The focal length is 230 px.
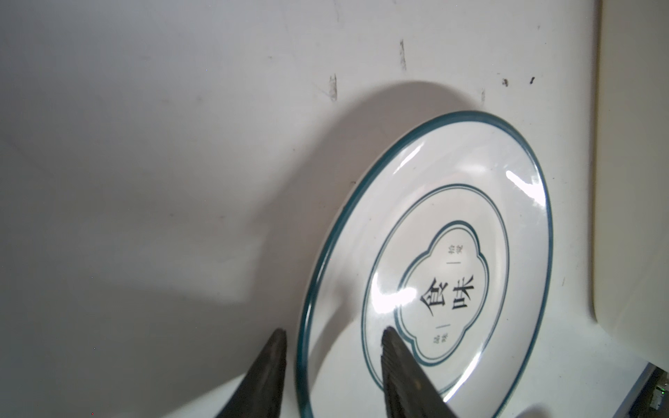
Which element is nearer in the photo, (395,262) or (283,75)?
(283,75)

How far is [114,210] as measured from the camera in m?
0.068

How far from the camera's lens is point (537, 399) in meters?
0.221

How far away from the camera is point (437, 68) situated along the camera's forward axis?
0.378 ft

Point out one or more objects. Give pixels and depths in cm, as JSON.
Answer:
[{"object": "thin-rimmed plate", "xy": [452, 253], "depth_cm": 13.7}]

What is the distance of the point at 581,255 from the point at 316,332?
10.79 inches

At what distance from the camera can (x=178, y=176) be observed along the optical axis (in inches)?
2.91

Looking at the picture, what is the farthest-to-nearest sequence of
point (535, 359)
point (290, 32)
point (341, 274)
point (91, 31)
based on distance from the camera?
1. point (535, 359)
2. point (341, 274)
3. point (290, 32)
4. point (91, 31)

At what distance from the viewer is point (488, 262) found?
0.501 feet

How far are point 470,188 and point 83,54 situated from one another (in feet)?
0.534

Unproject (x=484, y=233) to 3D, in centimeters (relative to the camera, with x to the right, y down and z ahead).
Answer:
(9.5, 1.7, 14.7)

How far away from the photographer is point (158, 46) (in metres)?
0.067

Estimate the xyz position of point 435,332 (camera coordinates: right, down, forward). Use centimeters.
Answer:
(6.0, 7.0, 13.7)

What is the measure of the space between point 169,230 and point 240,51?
0.059 meters

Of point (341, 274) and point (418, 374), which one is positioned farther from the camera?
point (341, 274)

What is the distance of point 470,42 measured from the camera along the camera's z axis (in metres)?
0.124

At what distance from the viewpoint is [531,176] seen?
153 mm
